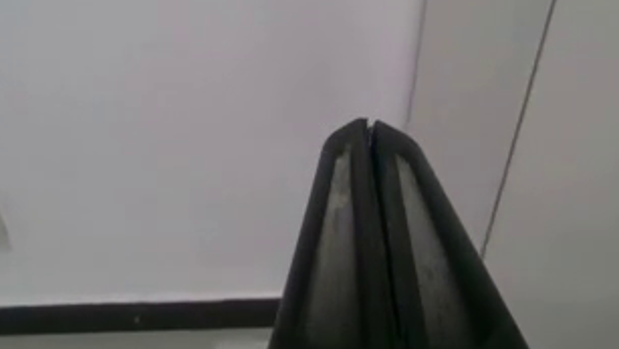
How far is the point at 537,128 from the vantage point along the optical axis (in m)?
0.43

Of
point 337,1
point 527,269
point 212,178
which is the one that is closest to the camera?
point 527,269

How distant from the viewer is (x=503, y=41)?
446 millimetres

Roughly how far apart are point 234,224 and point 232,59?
0.847 feet

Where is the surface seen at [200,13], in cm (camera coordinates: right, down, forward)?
(-11.1, -16.5, 67.2)

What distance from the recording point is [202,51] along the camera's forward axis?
703 mm

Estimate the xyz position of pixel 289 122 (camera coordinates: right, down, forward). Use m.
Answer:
(-0.024, -0.062, 0.771)

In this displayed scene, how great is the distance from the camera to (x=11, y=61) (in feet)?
2.30

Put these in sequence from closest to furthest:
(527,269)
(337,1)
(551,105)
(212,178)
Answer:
1. (551,105)
2. (527,269)
3. (337,1)
4. (212,178)

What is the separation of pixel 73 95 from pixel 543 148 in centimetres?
51.4

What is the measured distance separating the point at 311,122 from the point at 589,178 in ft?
1.20

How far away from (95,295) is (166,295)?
0.332 ft

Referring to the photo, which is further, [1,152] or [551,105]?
[1,152]

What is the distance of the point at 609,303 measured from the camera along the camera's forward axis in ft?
1.95

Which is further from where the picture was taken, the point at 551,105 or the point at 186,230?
the point at 186,230

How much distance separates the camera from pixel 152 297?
973 millimetres

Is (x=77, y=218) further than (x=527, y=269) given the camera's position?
Yes

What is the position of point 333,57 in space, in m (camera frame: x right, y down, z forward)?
(0.026, -0.127, 0.714)

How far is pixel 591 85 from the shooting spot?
1.349 feet

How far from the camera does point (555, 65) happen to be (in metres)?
0.40

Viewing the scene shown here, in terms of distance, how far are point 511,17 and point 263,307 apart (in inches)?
26.22

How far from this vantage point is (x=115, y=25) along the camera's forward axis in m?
0.68

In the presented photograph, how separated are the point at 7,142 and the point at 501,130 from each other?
57.9cm
